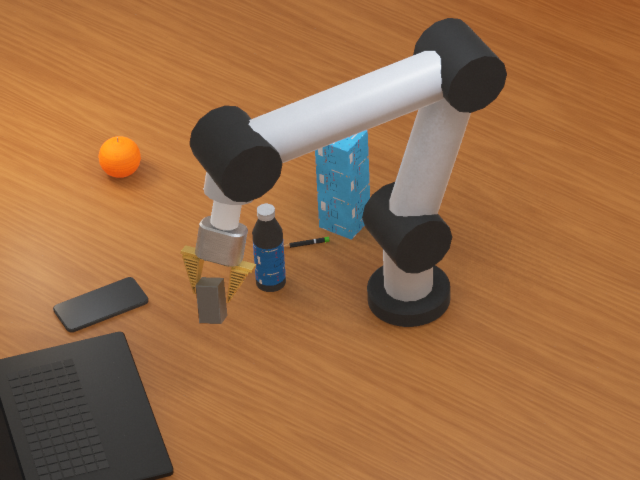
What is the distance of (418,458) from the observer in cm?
441.8

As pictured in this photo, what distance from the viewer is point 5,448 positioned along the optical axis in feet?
14.49

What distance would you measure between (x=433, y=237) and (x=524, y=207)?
0.36m

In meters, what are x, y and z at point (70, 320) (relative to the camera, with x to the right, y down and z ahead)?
(-0.420, 0.136, 4.681)

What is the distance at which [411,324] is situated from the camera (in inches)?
182.59

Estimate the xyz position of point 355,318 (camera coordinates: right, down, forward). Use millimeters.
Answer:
(60, 132, 4668)

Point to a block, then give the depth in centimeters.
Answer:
(211,300), 445.1 centimeters

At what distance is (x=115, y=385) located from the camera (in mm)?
4554

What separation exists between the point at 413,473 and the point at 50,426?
0.59 metres

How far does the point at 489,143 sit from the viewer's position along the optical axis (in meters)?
5.00

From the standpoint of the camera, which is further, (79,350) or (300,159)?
(300,159)

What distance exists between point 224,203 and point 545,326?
62.9 cm

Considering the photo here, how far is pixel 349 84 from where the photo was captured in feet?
14.34

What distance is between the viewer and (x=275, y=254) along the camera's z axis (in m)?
4.67

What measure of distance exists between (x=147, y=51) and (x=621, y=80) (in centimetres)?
89.2

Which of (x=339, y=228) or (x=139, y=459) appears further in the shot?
(x=339, y=228)

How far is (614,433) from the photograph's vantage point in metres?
4.44

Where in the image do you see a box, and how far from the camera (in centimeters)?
[343,184], 474.2 centimeters
